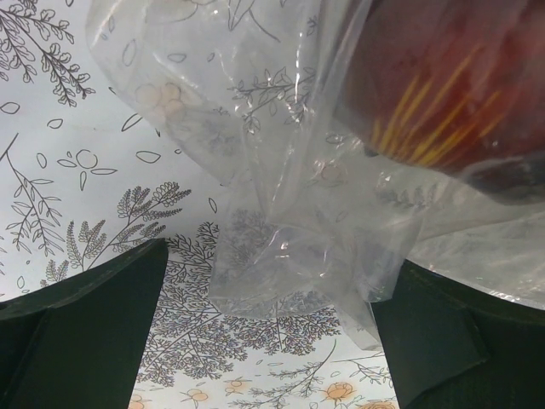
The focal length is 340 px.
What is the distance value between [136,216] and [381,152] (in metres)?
0.102

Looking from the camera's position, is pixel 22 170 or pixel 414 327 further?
pixel 22 170

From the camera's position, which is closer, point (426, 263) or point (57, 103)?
point (57, 103)

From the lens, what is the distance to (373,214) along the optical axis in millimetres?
142

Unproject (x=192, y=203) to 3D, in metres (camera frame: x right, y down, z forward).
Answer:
(-0.030, -0.002, 0.138)

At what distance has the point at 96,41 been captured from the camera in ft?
0.345

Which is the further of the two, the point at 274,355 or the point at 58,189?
the point at 274,355

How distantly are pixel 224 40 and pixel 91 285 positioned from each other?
0.083m

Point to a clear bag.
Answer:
(289, 213)

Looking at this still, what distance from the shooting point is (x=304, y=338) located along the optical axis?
0.187m

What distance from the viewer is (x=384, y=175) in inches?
5.18

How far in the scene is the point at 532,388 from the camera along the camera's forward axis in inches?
2.27

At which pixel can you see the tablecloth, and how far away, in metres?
(77, 170), 0.130 metres

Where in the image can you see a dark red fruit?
(443, 85)

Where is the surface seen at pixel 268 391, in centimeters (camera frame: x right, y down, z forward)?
(0.2, 12.1, 21.8)

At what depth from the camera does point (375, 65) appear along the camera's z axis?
0.105 metres

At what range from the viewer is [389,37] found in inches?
3.97

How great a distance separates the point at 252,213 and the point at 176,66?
0.206 ft

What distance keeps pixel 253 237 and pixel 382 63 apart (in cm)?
8.4

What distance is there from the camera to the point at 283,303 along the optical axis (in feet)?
0.563
